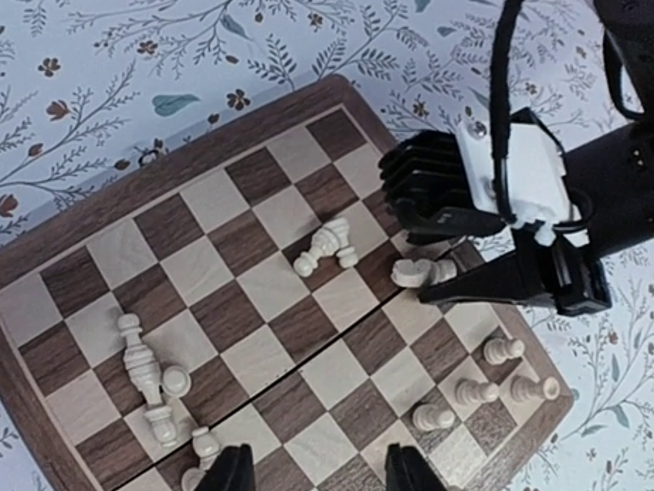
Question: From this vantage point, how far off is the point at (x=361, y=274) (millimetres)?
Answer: About 281 millimeters

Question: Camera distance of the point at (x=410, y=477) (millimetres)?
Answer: About 80 millimeters

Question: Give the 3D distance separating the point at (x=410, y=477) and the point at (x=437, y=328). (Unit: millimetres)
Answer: About 211 millimeters

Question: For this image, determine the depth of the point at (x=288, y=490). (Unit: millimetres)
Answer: About 233 millimeters

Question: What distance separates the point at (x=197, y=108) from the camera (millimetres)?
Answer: About 312 millimeters

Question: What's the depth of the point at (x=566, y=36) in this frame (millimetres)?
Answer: About 468 millimeters

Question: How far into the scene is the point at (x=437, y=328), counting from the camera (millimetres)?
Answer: About 285 millimeters

